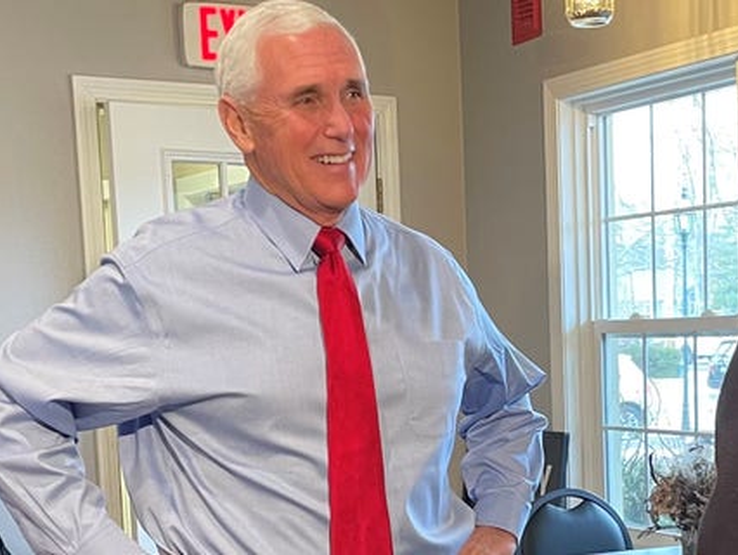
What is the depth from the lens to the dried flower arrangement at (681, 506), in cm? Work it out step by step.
Opposite edges: (692, 445), (691, 554)
True size parallel to the image plane ≈ 21.3 cm
Size in pixels = sqrt((692 - 691)^2 + (554 - 445)^2) = 109 px
Focal length ≈ 1000 px
Distance from the camera = focal length * true size / size in pixels = 1000 * 21.3 / 109 = 195.4 cm
